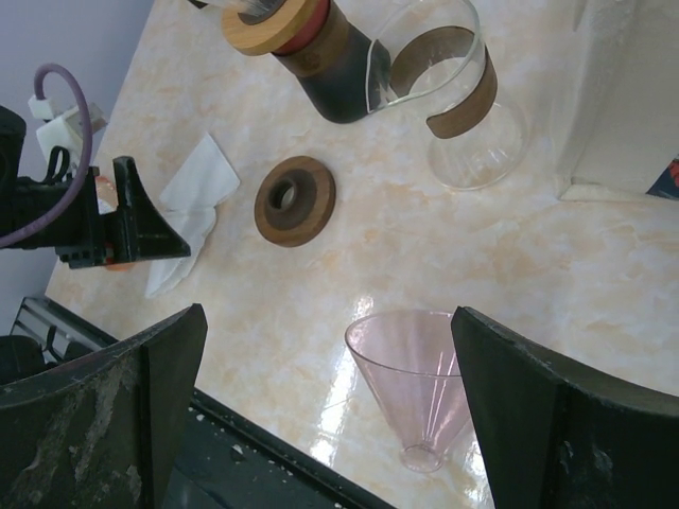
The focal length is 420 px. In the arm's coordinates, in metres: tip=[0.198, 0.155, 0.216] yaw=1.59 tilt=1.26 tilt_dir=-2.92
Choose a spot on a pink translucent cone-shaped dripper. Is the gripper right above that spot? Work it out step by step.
Pink translucent cone-shaped dripper: at (401, 349)
Spot straight below the gripper: (473, 359)
Gap right in the picture ≈ -0.059 m
Gap up in the picture ≈ 0.010 m
Picture right, in the arm's axes = (cos(yaw), sin(yaw)) = (cos(1.59), sin(1.59)) = (-0.019, 1.000)
Picture up, in the arm's axes = (-sin(yaw), cos(yaw)) = (-1.000, -0.019)
Move = gap right × picture right + gap up × picture up = -0.059 × (-0.019, 1.000) + 0.010 × (-1.000, -0.019) = (-0.009, -0.059) m
Goal = tip + move = (0.198, 0.155) + (-0.009, -0.059) = (0.189, 0.096) m
Length of the move = √((-0.009)² + (-0.059)²) = 0.060 m
Lined up (within 0.02 m)? 0.060 ≥ 0.02, so no
